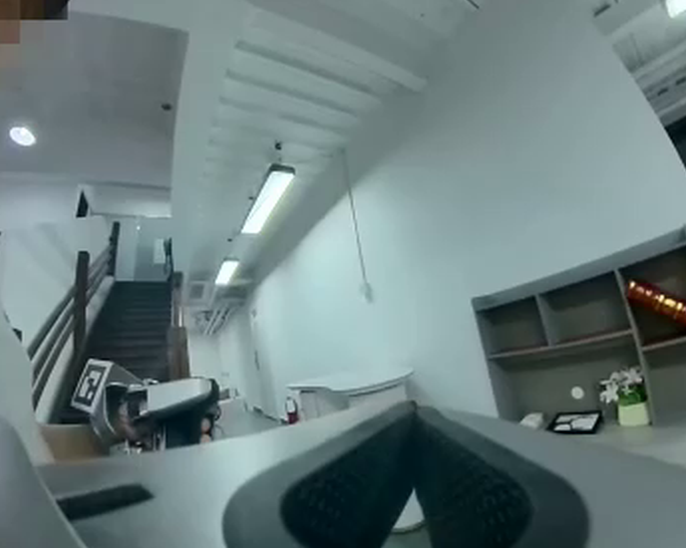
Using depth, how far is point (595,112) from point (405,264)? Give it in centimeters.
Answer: 127.9 centimeters
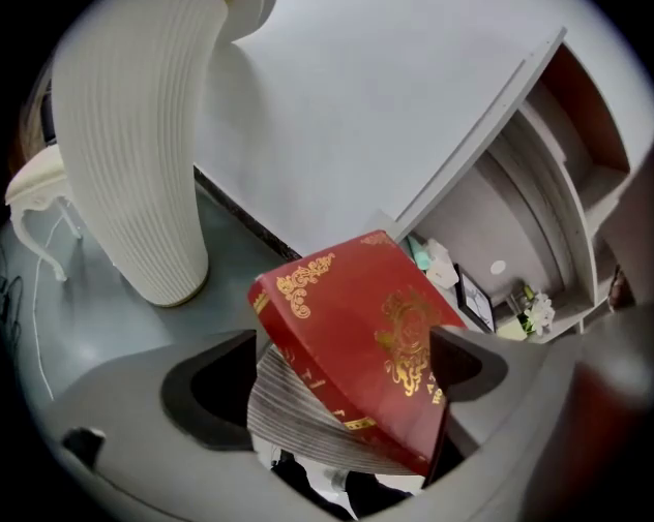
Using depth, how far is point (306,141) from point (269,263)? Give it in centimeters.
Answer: 43.3 centimeters
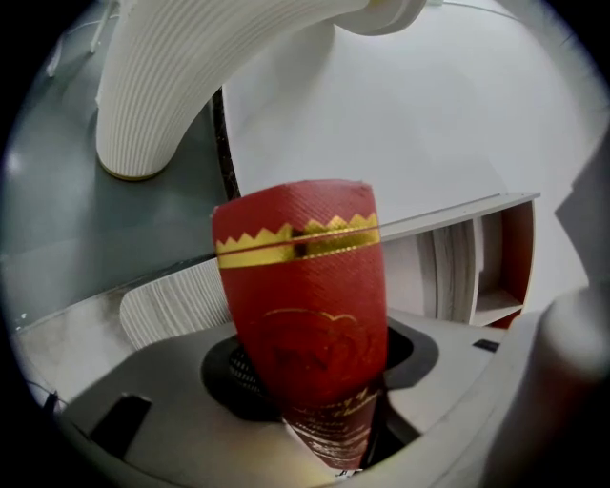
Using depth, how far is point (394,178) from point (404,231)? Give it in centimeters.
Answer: 18.0 centimeters
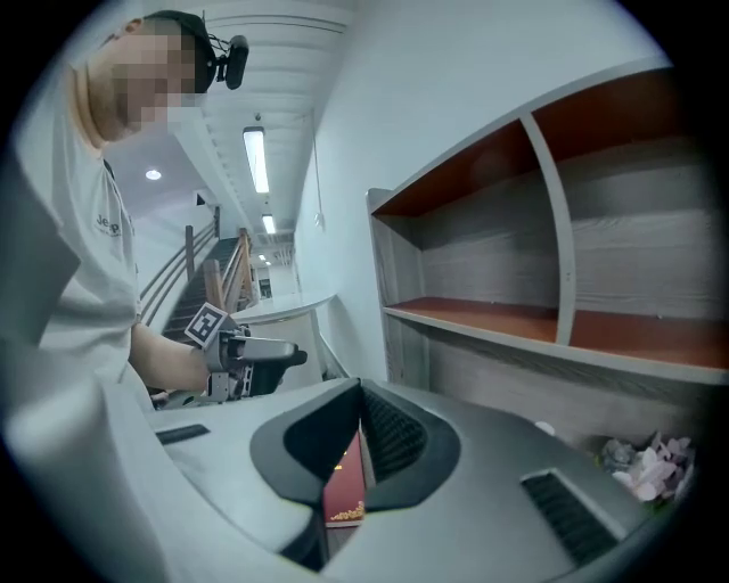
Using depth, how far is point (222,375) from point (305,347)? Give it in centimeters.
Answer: 50.8 centimeters
